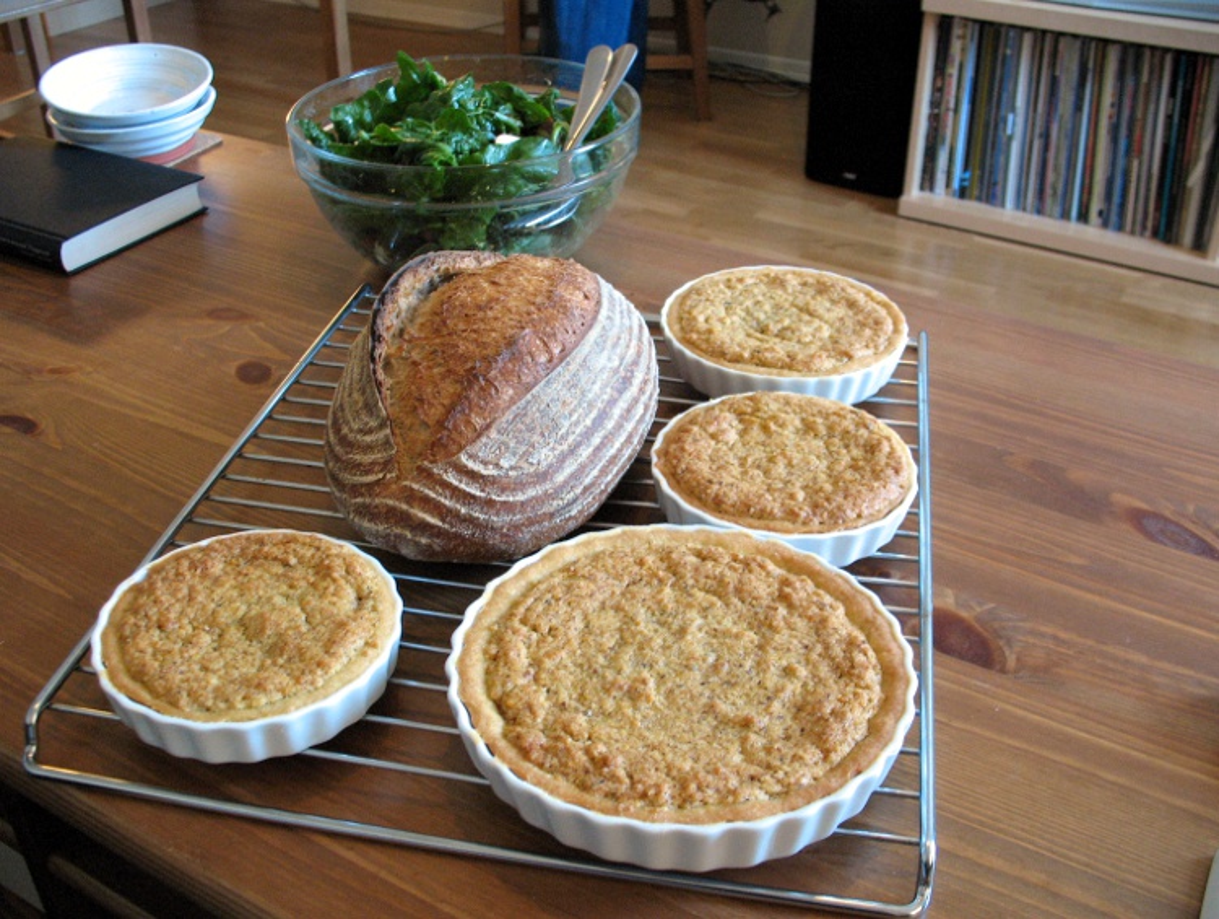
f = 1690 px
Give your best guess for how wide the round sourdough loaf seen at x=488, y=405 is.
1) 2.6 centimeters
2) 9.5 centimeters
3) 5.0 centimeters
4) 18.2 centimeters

4)

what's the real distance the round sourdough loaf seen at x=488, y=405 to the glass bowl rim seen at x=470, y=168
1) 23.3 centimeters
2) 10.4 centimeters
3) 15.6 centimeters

1)

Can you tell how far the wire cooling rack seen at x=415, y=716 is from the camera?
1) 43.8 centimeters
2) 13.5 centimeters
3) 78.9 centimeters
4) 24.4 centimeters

3)

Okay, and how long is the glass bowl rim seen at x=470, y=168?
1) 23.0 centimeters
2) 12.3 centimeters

1)

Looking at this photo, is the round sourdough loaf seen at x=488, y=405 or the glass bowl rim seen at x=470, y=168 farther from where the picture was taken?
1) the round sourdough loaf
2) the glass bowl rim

2)

